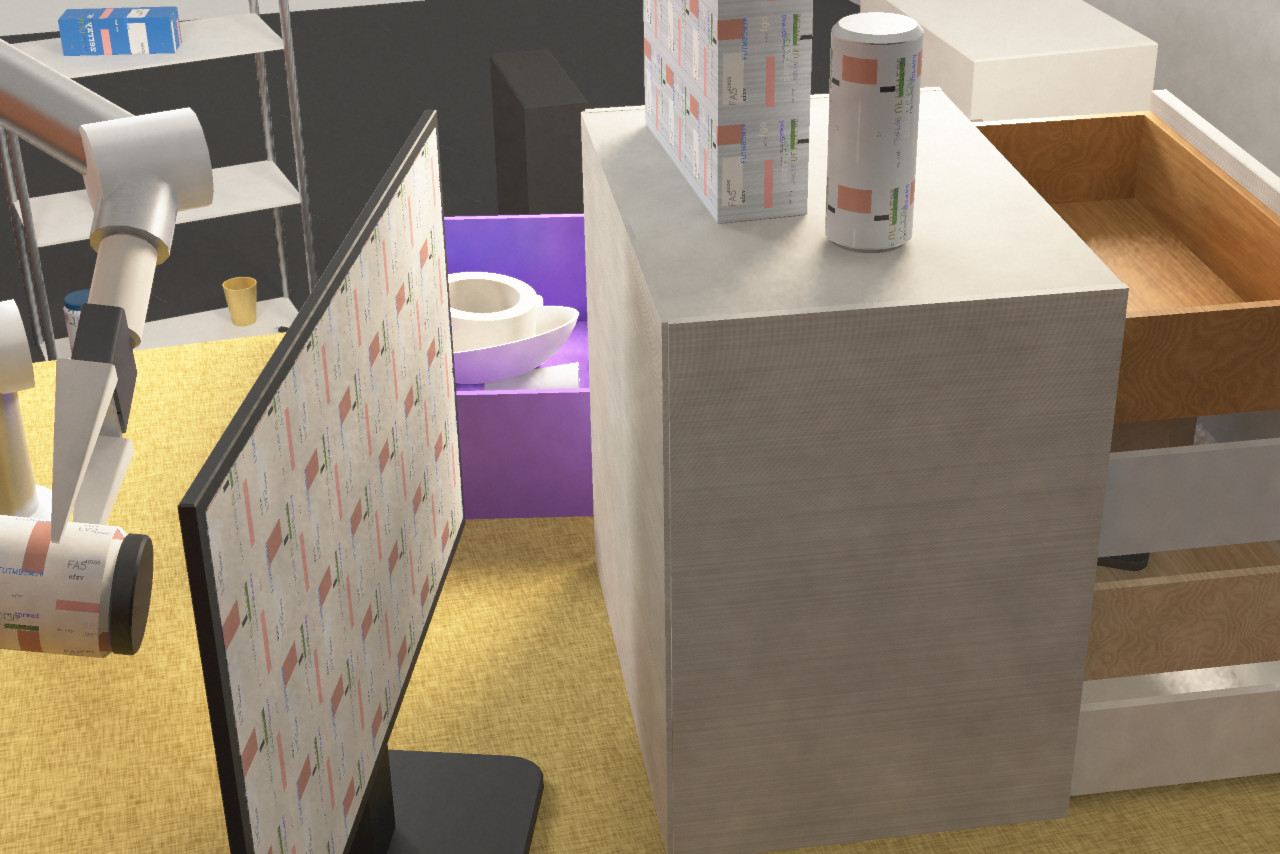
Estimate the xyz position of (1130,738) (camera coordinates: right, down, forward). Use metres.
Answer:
(0.327, 0.207, 1.250)

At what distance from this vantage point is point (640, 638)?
1275 millimetres

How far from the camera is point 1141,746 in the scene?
1.25 metres

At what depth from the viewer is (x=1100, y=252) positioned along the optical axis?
1.36 meters

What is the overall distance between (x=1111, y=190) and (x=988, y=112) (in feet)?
6.61

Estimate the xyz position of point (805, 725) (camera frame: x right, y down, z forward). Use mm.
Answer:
(105, 189, 1187)

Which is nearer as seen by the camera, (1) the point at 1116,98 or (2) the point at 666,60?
(2) the point at 666,60

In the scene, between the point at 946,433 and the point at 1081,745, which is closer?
the point at 946,433

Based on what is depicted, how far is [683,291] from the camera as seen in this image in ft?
3.55

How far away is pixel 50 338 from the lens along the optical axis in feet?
11.77

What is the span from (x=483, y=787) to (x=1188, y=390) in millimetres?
534

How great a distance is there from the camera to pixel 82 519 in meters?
1.30

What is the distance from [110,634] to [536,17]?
4946mm

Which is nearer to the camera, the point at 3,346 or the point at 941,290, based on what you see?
the point at 941,290

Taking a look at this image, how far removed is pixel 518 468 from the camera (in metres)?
1.59

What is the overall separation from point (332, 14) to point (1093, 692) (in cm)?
506.1

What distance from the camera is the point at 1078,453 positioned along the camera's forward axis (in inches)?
44.18
